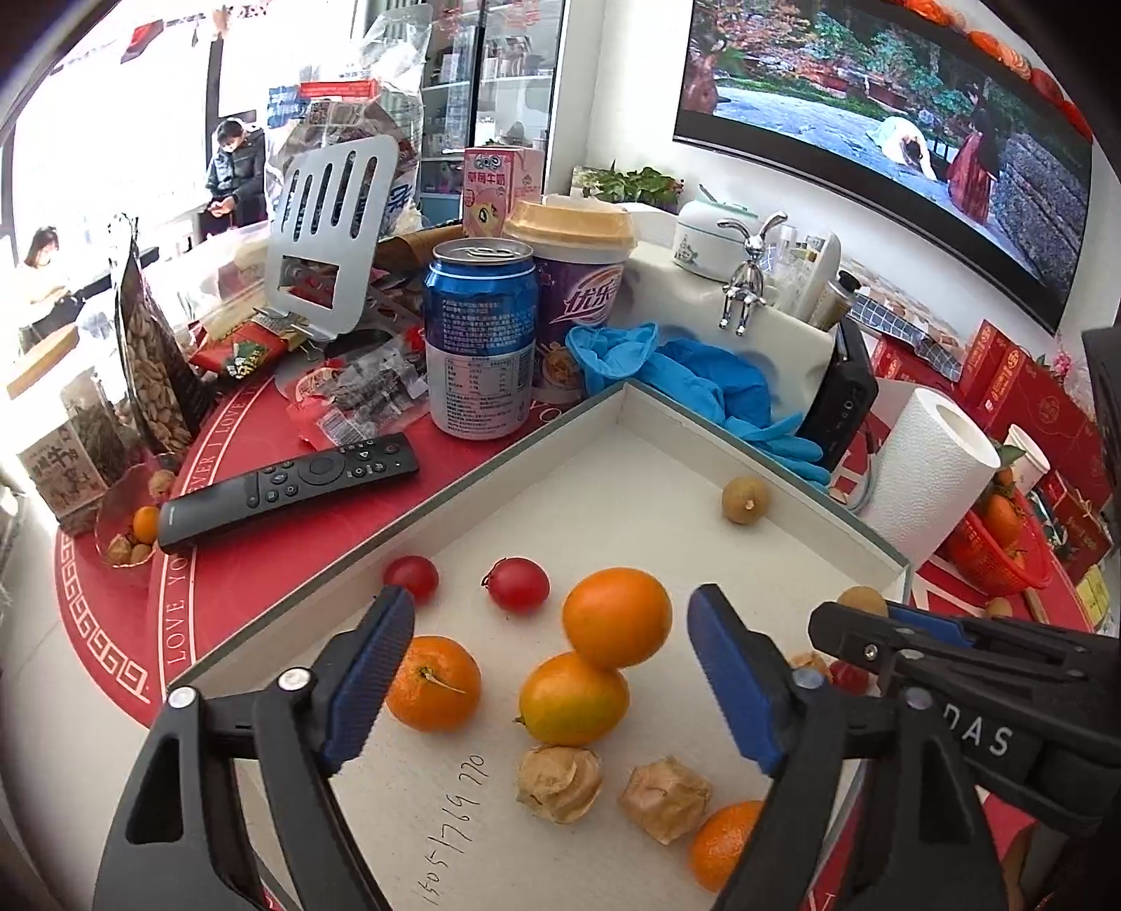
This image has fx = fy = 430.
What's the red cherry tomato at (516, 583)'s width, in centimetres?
2.5 cm

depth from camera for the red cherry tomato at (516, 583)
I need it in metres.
0.166 m

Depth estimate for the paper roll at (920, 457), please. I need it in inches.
7.1 in

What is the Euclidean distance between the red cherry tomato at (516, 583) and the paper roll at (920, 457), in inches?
9.2 in

